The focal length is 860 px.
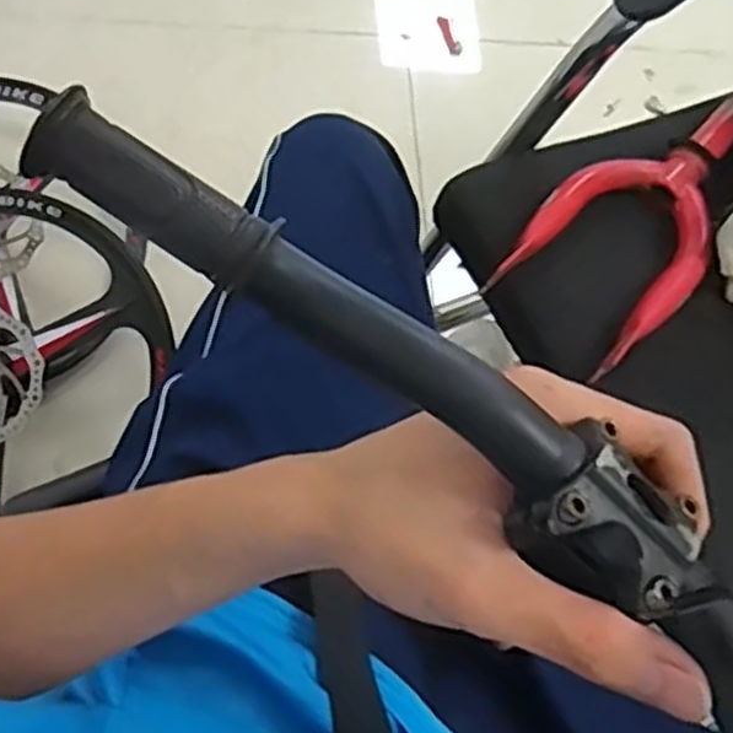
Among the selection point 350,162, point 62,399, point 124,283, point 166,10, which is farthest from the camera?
point 166,10

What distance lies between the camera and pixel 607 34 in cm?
65.3

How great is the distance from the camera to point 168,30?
52.09 inches

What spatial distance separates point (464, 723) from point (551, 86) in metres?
0.472

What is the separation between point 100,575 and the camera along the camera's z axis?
0.323 meters

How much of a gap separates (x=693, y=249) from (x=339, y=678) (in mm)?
436

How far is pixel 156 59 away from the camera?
1.323 metres

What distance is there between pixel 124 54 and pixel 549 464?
4.104 feet

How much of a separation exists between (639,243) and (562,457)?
516 millimetres

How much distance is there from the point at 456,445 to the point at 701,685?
88mm

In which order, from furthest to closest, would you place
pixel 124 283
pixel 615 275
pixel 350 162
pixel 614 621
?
pixel 124 283 → pixel 615 275 → pixel 350 162 → pixel 614 621

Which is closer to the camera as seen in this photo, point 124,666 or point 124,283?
point 124,666

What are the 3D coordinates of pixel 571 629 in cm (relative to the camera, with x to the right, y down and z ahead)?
(5.2, 6.8, 25.0)

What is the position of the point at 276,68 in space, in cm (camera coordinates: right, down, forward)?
(-14.9, -49.3, 136.7)

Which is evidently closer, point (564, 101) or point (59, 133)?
point (59, 133)

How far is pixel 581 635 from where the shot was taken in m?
0.250

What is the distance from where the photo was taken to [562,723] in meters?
0.503

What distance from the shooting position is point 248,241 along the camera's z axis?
0.267 meters

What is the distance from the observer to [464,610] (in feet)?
0.841

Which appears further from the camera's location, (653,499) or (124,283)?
(124,283)

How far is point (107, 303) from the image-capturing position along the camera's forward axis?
3.049 ft

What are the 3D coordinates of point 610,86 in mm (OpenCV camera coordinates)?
(386, -458, 1427)

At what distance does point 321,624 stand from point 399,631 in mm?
55
